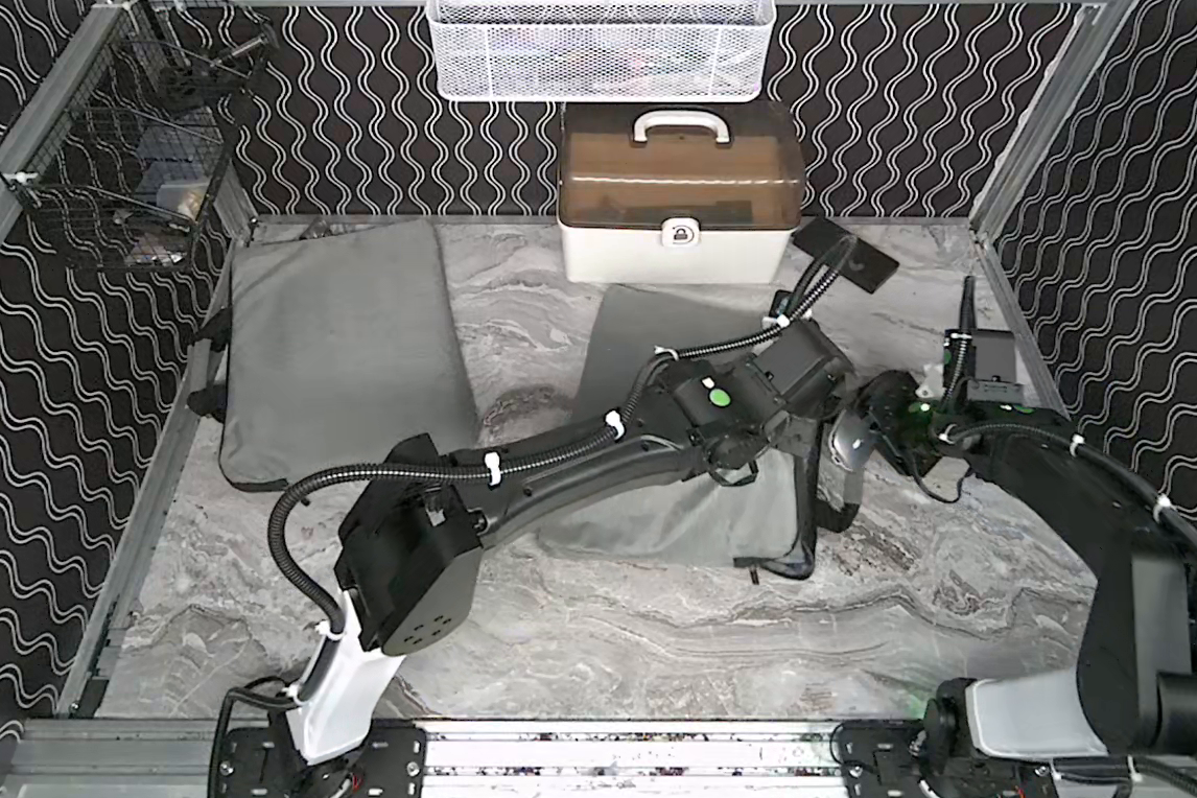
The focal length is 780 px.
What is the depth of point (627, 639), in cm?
83.7
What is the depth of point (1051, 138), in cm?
110.8
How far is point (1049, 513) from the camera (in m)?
0.58
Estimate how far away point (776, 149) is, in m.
1.12
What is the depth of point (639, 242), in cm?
104.1
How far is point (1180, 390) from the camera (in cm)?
86.7
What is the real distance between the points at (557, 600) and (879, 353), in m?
0.55
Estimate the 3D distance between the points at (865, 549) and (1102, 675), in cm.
43.2
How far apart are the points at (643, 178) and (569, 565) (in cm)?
47.9
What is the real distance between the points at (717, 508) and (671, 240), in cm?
36.8
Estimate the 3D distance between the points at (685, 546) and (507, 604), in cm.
21.0
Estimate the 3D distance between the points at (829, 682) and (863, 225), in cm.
69.6
